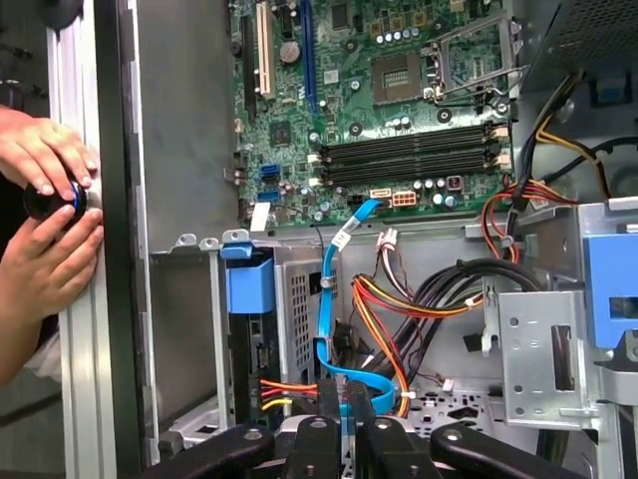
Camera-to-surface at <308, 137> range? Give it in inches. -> approx. 14.3 in
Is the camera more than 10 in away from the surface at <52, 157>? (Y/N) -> Y
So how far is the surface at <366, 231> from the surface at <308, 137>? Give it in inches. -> approx. 4.0 in
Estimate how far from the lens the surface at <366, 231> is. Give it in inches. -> approx. 14.0 in
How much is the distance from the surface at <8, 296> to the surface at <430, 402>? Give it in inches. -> approx. 18.6 in
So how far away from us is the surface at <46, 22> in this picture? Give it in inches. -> approx. 19.3 in
